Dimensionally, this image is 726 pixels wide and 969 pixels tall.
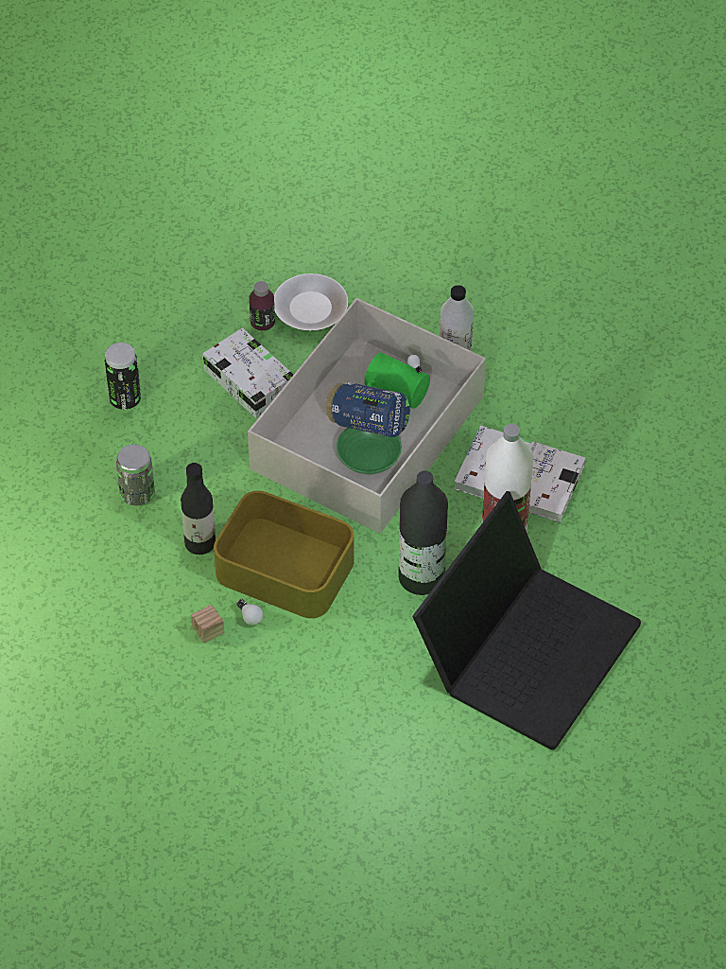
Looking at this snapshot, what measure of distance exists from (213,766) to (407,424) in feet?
2.831

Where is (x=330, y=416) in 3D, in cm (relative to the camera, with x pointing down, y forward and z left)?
(-13.3, 504.9, 6.4)

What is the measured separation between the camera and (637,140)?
5600 mm

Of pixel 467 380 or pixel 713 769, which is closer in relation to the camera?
pixel 713 769

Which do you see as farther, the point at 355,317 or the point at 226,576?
the point at 355,317

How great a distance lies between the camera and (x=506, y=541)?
4.793 metres

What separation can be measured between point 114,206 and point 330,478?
0.931 metres

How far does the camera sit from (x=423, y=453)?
498.8 centimetres

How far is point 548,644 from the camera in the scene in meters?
4.795

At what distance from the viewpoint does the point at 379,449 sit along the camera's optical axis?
16.665 ft

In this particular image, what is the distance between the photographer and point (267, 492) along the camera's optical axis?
491.5 centimetres

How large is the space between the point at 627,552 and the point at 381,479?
50.1 cm

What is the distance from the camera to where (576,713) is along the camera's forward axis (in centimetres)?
470.5

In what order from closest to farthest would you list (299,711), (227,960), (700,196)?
(227,960), (299,711), (700,196)

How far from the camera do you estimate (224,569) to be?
4.841 metres

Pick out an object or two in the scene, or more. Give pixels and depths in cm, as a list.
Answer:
- bottle (509, 472): 475.5 cm

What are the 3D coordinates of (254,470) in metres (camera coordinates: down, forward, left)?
(-0.027, 5.051, 0.212)

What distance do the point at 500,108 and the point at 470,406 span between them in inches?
34.08
